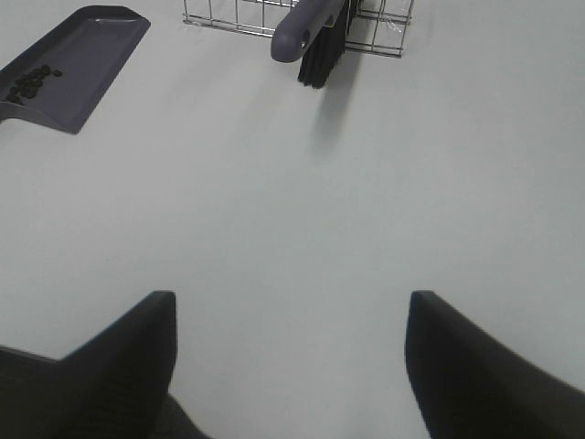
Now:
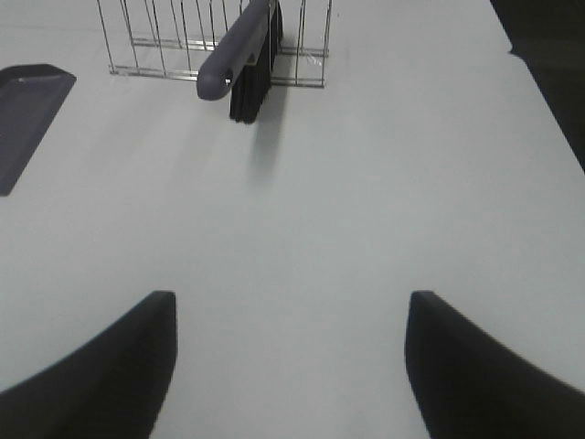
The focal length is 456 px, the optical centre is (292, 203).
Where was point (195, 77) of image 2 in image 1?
[268, 34]
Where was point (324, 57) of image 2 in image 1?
[405, 24]
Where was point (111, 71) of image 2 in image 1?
[184, 20]
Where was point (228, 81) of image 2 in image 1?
[303, 44]
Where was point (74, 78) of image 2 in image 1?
[148, 23]
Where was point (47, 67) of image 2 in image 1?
[123, 9]
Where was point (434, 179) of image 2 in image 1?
[509, 171]
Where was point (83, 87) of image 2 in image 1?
[157, 33]
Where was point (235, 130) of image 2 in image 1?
[302, 94]
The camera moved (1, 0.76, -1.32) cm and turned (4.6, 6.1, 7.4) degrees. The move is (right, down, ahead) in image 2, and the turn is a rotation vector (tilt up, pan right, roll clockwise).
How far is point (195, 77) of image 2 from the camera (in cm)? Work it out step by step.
Match in image 1: (268, 34)
Lens distortion: small
With the camera's turn undone = (268, 34) rotated by (-4.6, -6.1, -7.4) degrees = (201, 80)
Shift in x = 201 - 195 = 6 px, too small to triangulate
Depth ≈ 62.5 cm
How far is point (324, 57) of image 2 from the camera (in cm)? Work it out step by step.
Match in image 1: (405, 24)
Lens distortion: small
With the camera's turn undone = (405, 24) rotated by (-4.6, -6.1, -7.4) degrees = (332, 58)
Shift in x = 332 - 324 = 8 px, too small to triangulate
Depth ≈ 65.1 cm
